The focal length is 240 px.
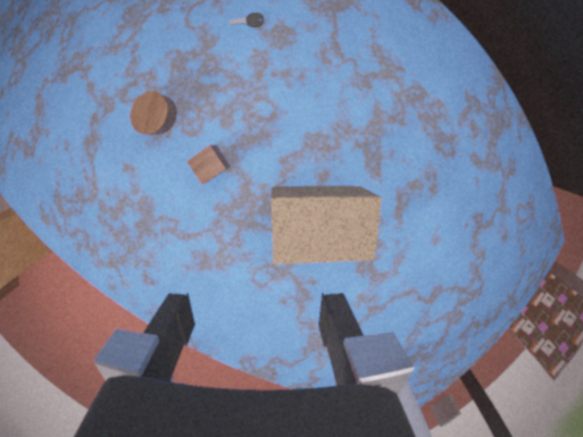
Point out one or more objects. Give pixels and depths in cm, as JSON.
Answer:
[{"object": "block", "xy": [208, 164], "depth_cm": 20.4}, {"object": "cylinder", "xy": [152, 114], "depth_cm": 18.6}, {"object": "key", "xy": [250, 19], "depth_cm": 18.4}, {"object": "box", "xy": [324, 224], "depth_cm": 19.9}]

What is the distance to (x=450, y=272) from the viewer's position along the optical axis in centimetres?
29.6

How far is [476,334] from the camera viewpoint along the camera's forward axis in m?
0.357

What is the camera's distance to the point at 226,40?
0.629ft

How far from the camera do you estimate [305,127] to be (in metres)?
0.227

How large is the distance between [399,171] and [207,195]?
21.1 cm

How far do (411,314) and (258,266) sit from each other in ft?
0.803

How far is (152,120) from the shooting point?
18.8 cm

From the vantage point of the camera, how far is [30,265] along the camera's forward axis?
0.825 meters

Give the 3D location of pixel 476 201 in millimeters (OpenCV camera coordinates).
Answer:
(259, -26, 265)

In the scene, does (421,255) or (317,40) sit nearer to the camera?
(317,40)

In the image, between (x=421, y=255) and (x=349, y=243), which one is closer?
(x=349, y=243)

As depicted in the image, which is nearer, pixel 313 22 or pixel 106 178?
pixel 313 22

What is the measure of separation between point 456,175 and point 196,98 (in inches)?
12.40

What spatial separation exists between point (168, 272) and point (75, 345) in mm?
2459

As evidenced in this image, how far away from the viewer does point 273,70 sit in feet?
0.678

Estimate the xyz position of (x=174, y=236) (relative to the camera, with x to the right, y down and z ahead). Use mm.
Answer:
(-134, 20, 250)

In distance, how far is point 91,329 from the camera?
1298 mm
